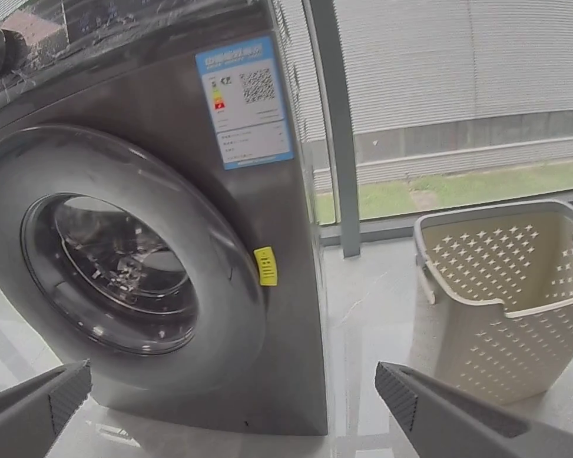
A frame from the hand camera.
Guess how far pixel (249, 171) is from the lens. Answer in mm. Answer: 291 mm.
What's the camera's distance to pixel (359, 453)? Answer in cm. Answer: 55.6 cm.
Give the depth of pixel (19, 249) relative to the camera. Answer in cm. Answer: 36.5 cm.
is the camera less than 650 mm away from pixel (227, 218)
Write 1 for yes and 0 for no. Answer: 1
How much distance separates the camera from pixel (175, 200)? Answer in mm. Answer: 303 mm.
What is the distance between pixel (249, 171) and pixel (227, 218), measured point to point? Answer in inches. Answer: 2.4 in.
